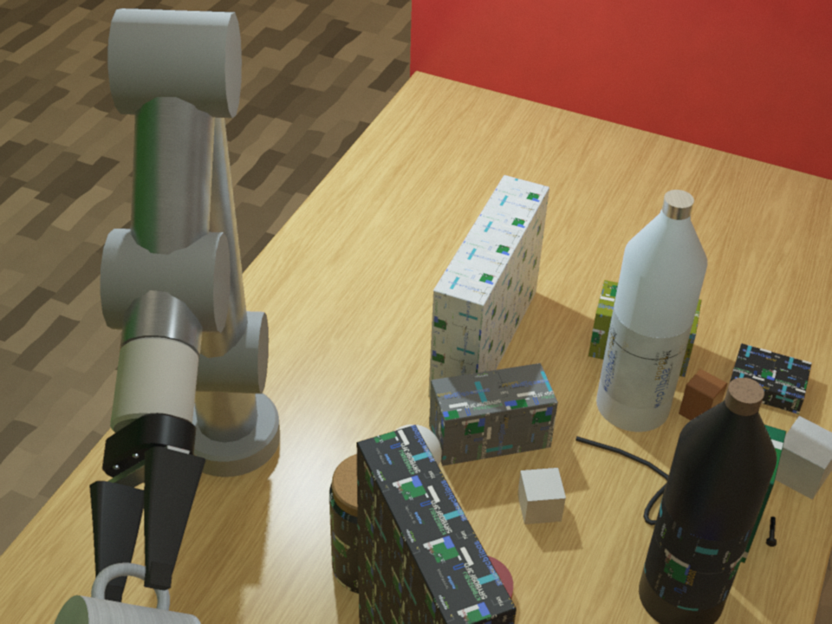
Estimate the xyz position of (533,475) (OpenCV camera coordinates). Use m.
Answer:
(0.128, 0.177, 1.276)

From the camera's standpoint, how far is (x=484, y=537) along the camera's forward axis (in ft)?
4.150

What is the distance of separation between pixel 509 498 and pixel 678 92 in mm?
767

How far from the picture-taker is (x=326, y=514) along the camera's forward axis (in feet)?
4.207

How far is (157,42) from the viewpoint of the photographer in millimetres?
953

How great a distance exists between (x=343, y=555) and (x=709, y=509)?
0.361 m

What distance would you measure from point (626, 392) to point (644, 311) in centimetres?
12.7

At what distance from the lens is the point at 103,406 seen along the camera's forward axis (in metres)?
2.441

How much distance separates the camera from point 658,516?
44.77 inches

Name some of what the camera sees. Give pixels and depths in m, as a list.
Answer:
- cube [805, 458]: 1.286 m
- box [492, 413]: 1.292 m

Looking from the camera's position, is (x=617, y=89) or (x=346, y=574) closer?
(x=346, y=574)

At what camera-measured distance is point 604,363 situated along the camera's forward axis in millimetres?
1363

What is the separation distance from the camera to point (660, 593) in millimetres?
1165

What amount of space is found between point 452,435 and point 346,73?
2.269 meters

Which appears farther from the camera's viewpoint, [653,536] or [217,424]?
[217,424]

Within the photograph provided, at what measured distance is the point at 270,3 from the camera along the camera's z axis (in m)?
3.687

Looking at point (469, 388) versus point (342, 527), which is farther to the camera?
point (469, 388)

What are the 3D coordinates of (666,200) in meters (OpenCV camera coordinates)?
(0.255, -0.113, 1.196)
